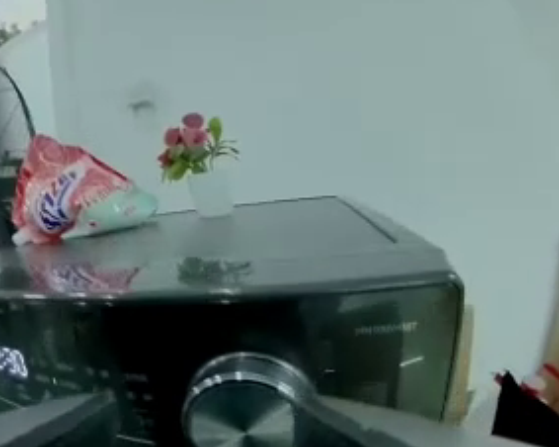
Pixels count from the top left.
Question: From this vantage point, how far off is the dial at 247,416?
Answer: approx. 11.8 cm

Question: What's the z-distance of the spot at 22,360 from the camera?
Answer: approx. 14.3 cm

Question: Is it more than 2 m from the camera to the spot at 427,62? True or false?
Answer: false

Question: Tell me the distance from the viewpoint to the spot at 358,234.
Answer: approx. 22.5 cm

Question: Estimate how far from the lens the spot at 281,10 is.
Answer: approx. 83.1 cm

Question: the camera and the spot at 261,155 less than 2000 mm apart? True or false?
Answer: true

